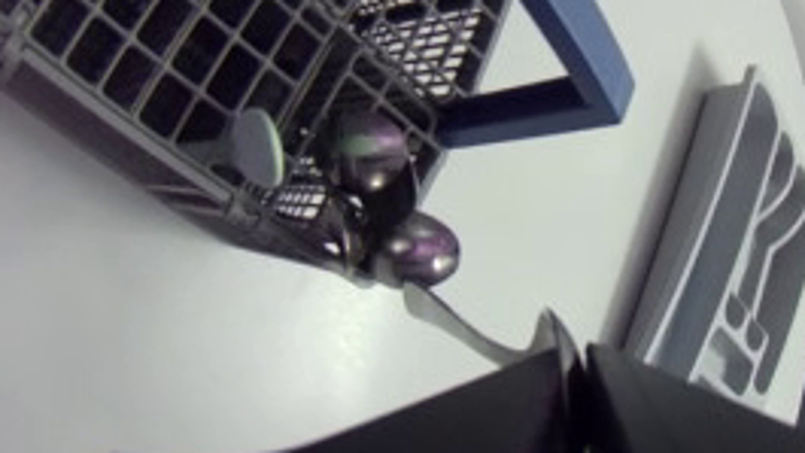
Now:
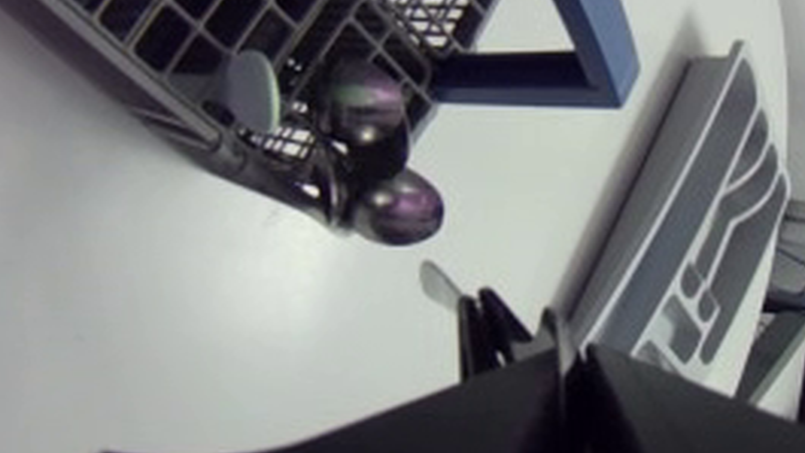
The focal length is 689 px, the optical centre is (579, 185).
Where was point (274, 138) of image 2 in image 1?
[292, 202]
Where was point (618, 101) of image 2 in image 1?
[615, 117]
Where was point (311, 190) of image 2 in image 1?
[332, 246]
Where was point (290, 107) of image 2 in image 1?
[297, 163]
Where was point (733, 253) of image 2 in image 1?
[776, 280]
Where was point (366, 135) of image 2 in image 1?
[375, 182]
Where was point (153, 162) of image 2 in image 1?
[177, 240]
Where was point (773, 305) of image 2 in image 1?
out of view
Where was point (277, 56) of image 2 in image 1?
[280, 115]
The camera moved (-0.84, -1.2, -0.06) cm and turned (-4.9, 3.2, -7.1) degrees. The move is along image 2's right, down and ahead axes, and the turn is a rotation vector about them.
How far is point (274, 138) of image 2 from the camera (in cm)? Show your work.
In image 1: (292, 202)
Lens distortion: too large to triangulate
Depth ≈ 21.6 cm
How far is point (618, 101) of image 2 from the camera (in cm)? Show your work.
In image 1: (615, 117)
Lens distortion: small
Corrected for the turn = (615, 117) rotated by (4.9, -3.2, 7.1) degrees = (589, 60)
Disparity in y = 60 - 101 = -41 px
Pixels from centre = 60 - 185 = -125 px
Depth = (focal length * move down - pixels from centre * move ahead) / disparity = (689 * (-1.2) - (-125) * (-0.06)) / (-41) = (-826.8 - 7.5) / (-41) = -834.3 / (-41) = 20.3 cm
